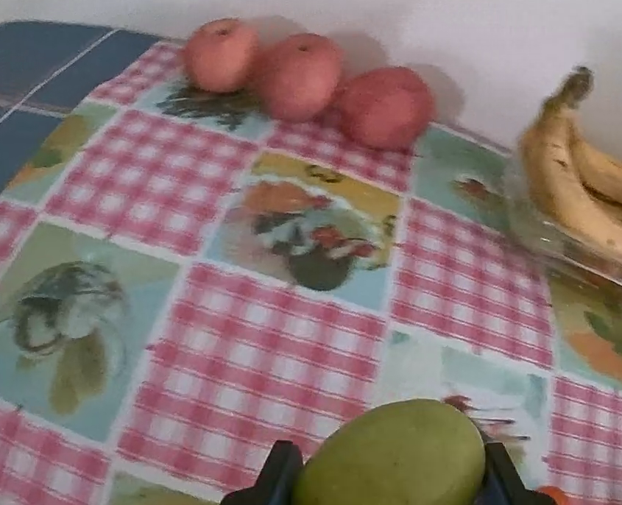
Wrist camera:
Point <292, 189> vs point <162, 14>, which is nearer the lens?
Should be point <292, 189>.
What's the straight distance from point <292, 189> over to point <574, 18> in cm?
I'd say 30.0 cm.
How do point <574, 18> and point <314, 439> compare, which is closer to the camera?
Point <314, 439>.
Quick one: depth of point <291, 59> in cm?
34.6 cm or so.
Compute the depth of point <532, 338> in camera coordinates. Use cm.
About 28.2 cm from the camera.
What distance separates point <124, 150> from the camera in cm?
It's about 31.8 cm away.
